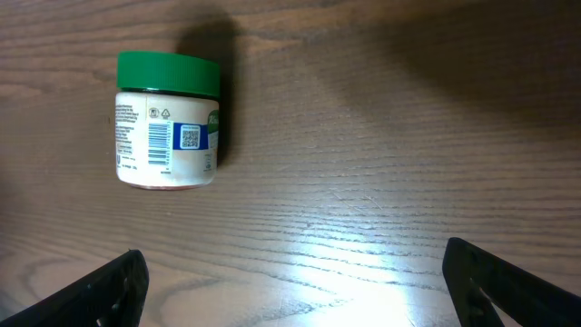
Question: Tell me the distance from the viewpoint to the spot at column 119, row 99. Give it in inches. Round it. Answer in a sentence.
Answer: In this image, the depth of the spot at column 119, row 99 is roughly 7 inches.

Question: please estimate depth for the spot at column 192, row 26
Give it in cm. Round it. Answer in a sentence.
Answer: Along the camera's viewing axis, the spot at column 192, row 26 is 23 centimeters out.

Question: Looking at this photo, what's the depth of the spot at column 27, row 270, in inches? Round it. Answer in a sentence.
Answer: The spot at column 27, row 270 appears at a camera distance of 14 inches.

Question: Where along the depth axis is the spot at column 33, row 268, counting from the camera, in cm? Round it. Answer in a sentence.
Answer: The estimated depth of the spot at column 33, row 268 from the camera is 35 centimeters.

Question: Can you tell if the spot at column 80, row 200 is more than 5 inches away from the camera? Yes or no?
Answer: Yes

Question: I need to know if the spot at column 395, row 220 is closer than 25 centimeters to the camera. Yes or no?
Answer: Yes

